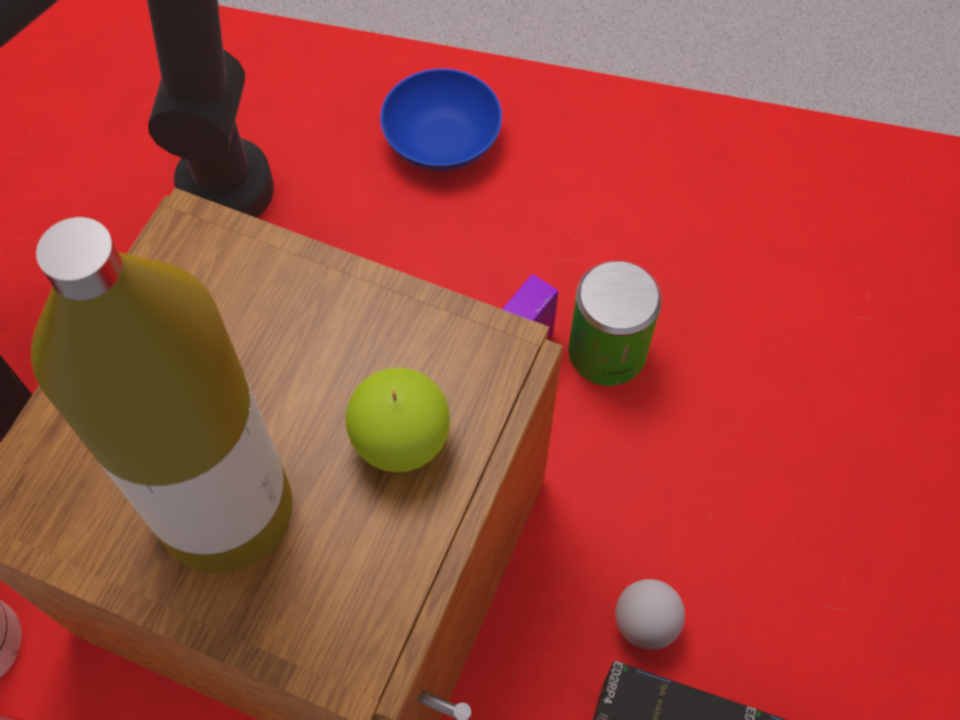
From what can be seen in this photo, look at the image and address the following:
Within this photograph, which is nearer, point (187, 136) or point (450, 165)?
point (187, 136)

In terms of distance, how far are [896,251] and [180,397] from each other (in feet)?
2.742

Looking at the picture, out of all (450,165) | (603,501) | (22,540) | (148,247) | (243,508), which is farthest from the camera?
(450,165)

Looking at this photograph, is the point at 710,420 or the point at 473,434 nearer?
the point at 473,434

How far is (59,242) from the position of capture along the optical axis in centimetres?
46.9

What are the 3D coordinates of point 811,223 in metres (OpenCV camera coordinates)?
(0.332, -0.137, 1.155)

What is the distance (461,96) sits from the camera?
47.50 inches

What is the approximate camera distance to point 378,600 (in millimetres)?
718

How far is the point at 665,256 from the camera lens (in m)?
1.138

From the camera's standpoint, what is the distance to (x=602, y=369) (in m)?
1.040

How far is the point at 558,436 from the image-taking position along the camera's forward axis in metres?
1.050

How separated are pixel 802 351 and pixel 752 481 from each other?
0.145 metres

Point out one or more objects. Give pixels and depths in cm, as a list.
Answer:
- bottle (159, 398): 51.6 cm
- can (613, 322): 97.9 cm

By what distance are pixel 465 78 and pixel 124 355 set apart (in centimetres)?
76.5

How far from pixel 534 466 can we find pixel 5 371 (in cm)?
46.1

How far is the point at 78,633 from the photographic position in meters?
0.938

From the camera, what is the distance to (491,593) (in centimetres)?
95.0

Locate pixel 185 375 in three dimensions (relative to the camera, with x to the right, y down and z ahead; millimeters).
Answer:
(-133, 7, 520)
